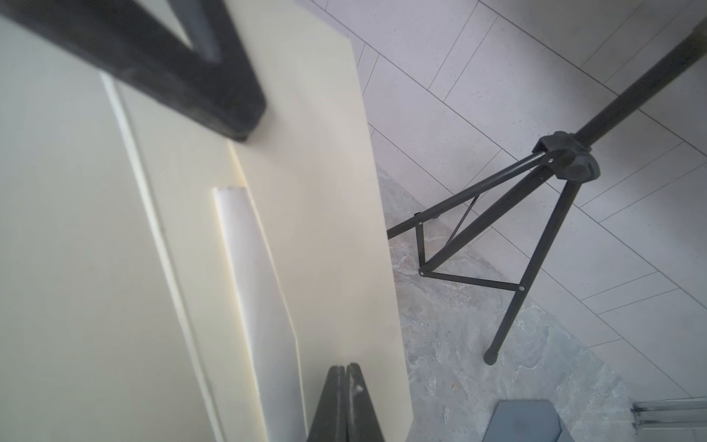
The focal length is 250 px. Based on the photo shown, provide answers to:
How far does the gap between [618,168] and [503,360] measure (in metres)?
0.340

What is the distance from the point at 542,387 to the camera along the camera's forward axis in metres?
0.442

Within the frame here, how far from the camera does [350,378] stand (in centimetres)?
8.4

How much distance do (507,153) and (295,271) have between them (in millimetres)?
512

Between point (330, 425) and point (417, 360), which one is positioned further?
point (417, 360)

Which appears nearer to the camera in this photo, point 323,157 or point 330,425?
point 330,425

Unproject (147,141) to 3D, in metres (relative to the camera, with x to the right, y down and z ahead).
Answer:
(-0.043, -0.019, 0.055)

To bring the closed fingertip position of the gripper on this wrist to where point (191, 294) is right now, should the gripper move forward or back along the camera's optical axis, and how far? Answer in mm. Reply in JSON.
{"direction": "back", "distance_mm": 36}

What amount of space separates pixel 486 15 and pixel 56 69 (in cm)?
52.3

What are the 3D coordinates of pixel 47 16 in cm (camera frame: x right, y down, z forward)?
(-4.6, -3.2, 3.9)

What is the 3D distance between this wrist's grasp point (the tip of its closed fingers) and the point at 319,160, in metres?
0.080

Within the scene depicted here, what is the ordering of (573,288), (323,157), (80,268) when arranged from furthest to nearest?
(573,288), (323,157), (80,268)

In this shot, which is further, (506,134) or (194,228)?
(506,134)

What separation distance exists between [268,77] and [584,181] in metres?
0.328

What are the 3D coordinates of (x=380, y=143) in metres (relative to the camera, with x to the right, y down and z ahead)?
(0.092, -0.202, 0.591)

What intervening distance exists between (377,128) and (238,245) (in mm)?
571

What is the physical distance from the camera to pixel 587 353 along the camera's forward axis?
1.736 feet

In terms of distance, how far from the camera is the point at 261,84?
0.078m

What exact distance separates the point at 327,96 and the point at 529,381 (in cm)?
56.2

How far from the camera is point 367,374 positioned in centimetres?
10.9

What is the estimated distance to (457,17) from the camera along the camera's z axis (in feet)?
1.327

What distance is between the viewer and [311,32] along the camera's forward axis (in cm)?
9.9

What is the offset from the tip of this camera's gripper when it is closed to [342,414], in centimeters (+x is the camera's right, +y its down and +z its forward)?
(0.0, -0.3, -2.5)

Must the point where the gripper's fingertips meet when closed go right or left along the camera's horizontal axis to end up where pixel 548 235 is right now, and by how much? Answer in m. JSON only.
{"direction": "right", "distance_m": 0.253}

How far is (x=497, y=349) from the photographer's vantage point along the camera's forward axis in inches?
16.27

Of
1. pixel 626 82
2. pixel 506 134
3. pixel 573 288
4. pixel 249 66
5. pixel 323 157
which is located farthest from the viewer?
pixel 573 288

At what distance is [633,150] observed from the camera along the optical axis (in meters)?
0.364
